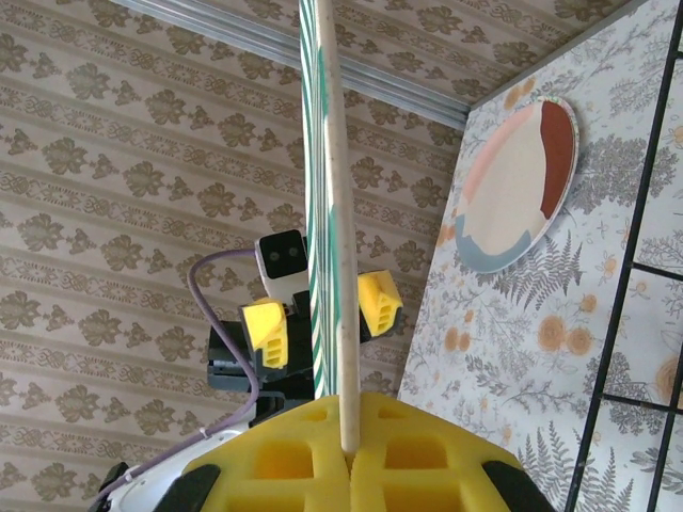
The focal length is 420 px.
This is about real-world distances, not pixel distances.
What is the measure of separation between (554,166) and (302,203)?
47.0cm

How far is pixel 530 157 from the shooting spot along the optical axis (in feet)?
1.891

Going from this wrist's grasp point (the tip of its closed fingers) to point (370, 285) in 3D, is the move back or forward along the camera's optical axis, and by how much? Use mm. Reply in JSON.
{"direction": "forward", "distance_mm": 235}

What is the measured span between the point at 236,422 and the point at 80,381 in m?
0.465

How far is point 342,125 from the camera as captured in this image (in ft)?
0.216

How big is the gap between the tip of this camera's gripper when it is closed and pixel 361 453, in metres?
0.028

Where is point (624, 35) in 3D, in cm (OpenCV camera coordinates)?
(32.1, -25.2, 47.2)

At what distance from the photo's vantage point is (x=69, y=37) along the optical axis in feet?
2.421

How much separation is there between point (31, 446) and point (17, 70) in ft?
2.173

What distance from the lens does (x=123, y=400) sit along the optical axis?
764 mm

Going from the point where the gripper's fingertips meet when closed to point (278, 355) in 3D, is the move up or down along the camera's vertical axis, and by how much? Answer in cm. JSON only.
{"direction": "down", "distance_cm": 4.0}

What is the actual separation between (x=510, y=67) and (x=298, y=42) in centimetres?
39.3

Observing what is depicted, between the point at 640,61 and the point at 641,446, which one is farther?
the point at 640,61

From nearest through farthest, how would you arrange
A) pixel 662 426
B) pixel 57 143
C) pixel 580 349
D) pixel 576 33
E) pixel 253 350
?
pixel 253 350
pixel 662 426
pixel 580 349
pixel 576 33
pixel 57 143

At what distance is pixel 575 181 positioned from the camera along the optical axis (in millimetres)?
486

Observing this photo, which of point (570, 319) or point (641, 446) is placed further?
point (570, 319)

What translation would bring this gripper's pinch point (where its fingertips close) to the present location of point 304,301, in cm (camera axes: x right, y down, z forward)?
(-3.8, 0.6, 28.8)

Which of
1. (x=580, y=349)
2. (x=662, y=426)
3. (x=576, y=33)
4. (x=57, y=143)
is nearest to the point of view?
(x=662, y=426)

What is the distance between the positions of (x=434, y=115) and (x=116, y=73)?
2.050 feet

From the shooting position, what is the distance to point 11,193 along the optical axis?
0.721 meters

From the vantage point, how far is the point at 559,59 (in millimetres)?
581

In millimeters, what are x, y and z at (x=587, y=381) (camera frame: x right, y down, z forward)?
(234, 121, 398)

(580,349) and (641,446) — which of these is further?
(580,349)

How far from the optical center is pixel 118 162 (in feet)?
2.490

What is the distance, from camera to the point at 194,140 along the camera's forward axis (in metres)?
0.788

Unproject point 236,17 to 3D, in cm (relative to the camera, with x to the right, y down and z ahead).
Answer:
(-20.1, -44.1, 76.6)

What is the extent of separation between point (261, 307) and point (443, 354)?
0.449 m
